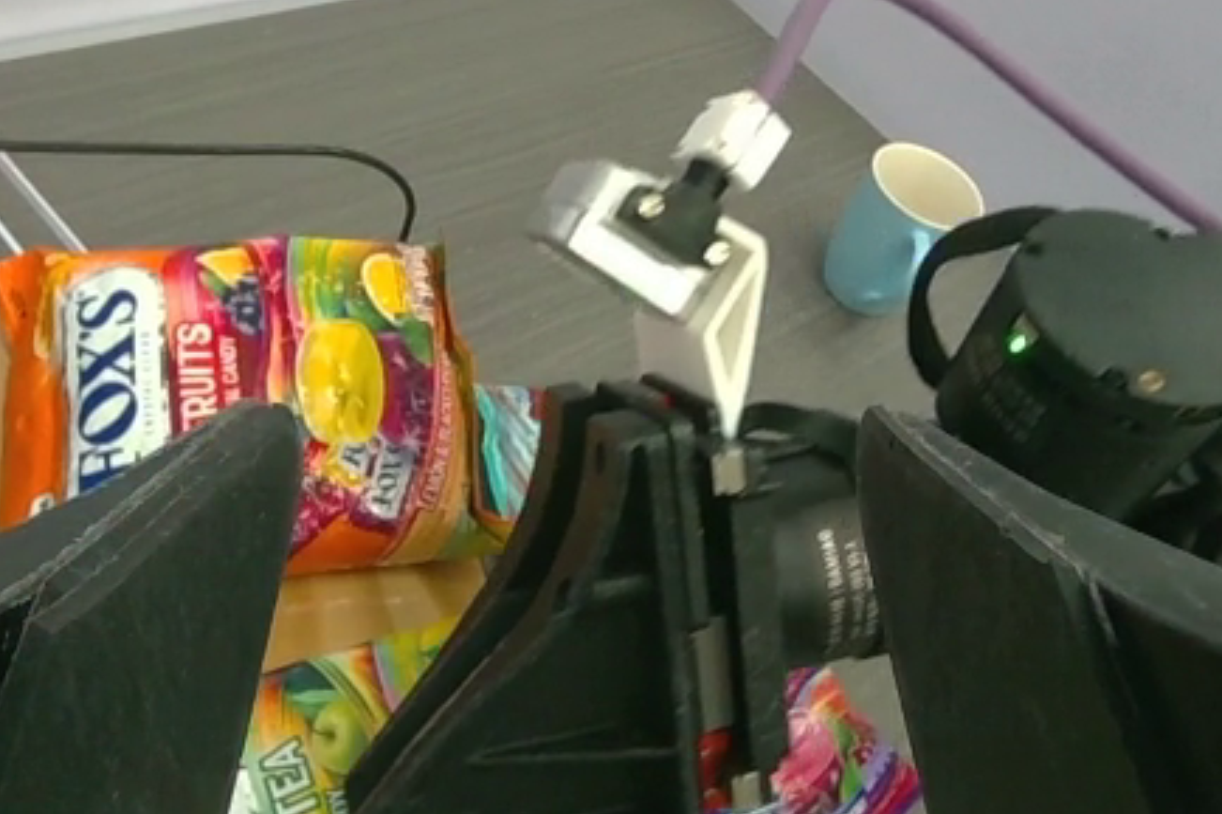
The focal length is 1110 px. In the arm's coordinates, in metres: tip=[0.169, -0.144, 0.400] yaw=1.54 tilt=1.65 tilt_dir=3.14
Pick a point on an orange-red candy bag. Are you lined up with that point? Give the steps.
Orange-red candy bag: at (130, 342)
Spot straight below the gripper: (406, 805)
Gap right in the image ≈ -0.101 m
Gap up in the image ≈ 0.147 m
Image right, in the arm's axes = (cos(yaw), sin(yaw)) = (cos(1.54), sin(1.54)) = (0.031, 1.000)
Image up, in the arm's axes = (-sin(yaw), cos(yaw)) = (-1.000, 0.031)
Move = gap right × image right + gap up × image up = -0.101 × (0.031, 1.000) + 0.147 × (-1.000, 0.031) = (-0.150, -0.096) m
New position = tip + move = (0.169, -0.144) + (-0.150, -0.096) = (0.019, -0.240) m
Distance to move = √((-0.150)² + (-0.096)²) = 0.178 m
Lined up (within 0.02 m)? 0.178 ≥ 0.02, so no
